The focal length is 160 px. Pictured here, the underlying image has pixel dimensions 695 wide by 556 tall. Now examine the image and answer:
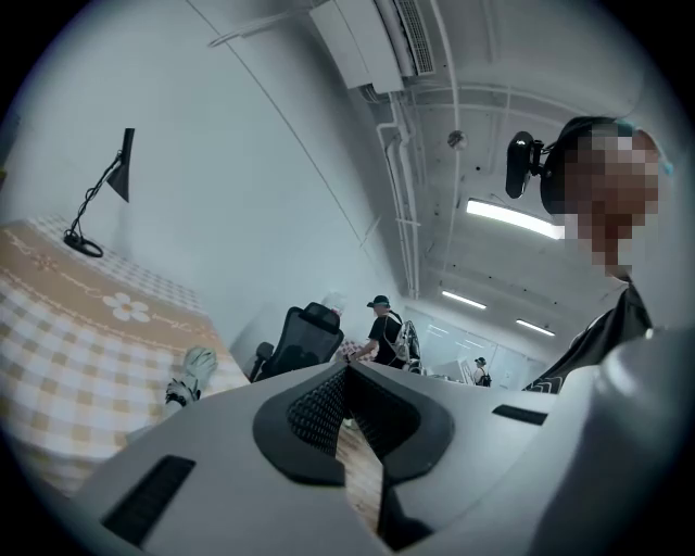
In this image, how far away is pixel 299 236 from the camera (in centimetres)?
139.7

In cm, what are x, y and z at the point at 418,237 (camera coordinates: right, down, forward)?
(124.0, -68.6, 264.2)

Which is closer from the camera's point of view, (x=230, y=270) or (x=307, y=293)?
(x=230, y=270)

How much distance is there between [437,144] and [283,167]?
1.886 metres

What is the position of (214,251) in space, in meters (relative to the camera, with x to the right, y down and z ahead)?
(-0.831, -0.163, 0.868)

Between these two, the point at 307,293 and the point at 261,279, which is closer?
the point at 261,279

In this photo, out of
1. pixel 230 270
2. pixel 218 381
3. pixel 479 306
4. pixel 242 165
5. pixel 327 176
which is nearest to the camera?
pixel 218 381

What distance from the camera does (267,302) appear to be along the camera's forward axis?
52.90 inches

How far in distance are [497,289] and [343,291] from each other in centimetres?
388.0

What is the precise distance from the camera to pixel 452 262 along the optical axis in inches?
139.84

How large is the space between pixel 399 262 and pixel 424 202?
1.900 metres

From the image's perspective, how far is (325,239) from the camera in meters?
1.687

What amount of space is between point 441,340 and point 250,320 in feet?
16.181

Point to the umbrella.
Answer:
(187, 375)

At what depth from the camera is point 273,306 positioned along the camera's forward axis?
140.7 cm

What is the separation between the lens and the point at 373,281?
10.038 feet

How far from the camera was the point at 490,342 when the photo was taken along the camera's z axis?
3.655m

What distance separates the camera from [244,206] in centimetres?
93.6
